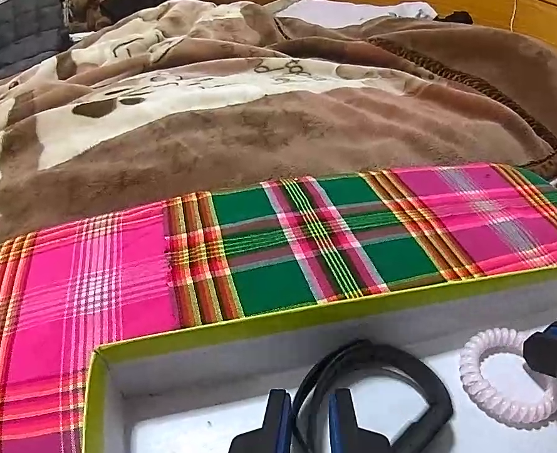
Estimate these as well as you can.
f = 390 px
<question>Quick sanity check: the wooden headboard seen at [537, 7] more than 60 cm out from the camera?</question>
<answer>yes</answer>
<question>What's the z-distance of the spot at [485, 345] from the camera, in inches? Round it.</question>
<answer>Roughly 6 in.</answer>
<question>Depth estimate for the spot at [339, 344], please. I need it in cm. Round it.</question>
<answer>The spot at [339, 344] sits about 15 cm away.</answer>
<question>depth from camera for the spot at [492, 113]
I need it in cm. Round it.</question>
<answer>It's roughly 61 cm from the lens.</answer>
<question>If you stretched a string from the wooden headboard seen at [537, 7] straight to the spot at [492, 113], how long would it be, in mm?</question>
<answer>Looks like 731 mm.</answer>
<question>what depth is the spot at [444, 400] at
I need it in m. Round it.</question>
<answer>0.13 m.</answer>
